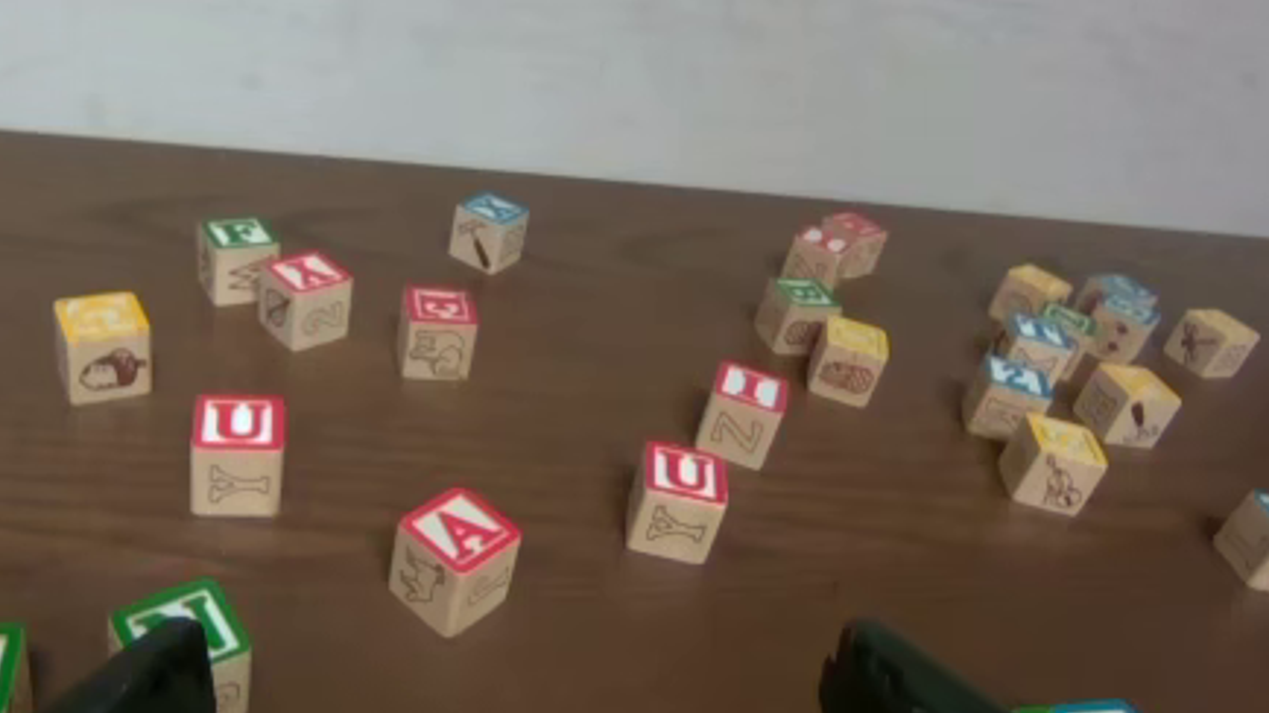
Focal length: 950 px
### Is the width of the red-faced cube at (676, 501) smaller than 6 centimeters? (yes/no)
yes

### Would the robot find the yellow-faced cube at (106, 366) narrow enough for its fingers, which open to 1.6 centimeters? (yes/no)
no

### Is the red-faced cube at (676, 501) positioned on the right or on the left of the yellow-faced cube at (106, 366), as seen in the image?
right

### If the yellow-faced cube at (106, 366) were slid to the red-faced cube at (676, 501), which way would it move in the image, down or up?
down

